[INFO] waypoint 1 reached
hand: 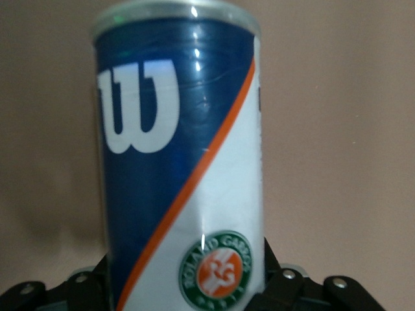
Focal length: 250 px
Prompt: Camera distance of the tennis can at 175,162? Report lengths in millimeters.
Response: 88 mm.

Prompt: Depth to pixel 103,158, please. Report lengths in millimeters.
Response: 100 mm.

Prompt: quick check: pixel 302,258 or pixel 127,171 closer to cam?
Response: Pixel 127,171.

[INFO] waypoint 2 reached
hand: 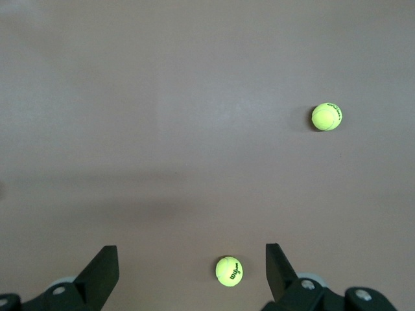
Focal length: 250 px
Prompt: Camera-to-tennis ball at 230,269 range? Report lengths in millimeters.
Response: 609 mm.

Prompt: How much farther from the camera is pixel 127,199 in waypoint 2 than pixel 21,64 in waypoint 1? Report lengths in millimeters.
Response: 491 mm.

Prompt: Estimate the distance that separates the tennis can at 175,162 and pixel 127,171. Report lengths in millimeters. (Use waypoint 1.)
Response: 19 mm.

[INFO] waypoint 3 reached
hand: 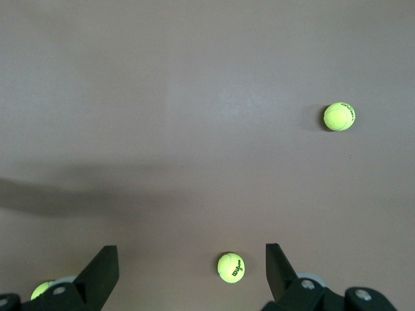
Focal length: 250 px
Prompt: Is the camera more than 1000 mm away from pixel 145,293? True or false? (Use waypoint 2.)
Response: False.

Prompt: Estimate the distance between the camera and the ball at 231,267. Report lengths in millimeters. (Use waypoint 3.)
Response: 603 mm.

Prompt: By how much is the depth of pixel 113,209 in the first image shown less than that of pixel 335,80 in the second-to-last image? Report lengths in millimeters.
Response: 533 mm.

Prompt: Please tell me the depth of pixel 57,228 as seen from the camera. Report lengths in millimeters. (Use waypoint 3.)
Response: 636 mm.

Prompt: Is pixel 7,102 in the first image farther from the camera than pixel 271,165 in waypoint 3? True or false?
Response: False.

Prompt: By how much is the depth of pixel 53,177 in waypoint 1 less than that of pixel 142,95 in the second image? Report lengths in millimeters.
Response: 460 mm.

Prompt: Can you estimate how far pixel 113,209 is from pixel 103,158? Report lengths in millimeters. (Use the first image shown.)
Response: 21 mm.

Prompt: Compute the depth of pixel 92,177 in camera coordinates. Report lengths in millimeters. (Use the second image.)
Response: 628 mm.

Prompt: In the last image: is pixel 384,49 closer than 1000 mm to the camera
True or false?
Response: True.

